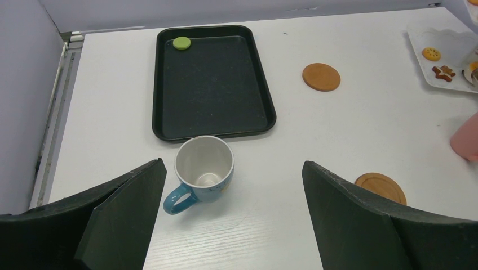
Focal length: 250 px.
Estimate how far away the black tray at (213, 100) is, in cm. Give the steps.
Real size: about 24.3 cm
Edge pixels: (154, 85), (265, 80)
Apparent size = sqrt((265 - 154)^2 + (85 - 80)^2) = 111 px
Distance from the camera = focal length * real size / apparent size = 250 * 24.3 / 111 = 54.7 cm
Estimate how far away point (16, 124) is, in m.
0.446
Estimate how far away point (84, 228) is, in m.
0.073
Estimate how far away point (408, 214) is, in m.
0.070
